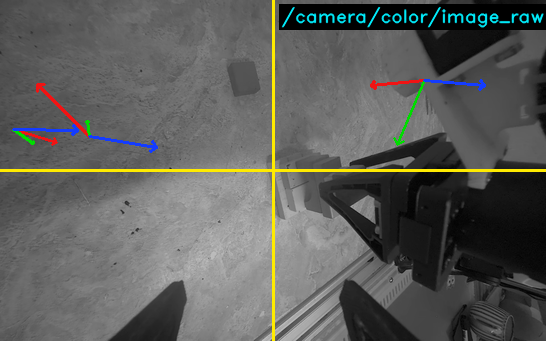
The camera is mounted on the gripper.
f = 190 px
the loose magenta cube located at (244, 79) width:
33 millimeters.
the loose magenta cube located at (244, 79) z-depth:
219 millimeters.
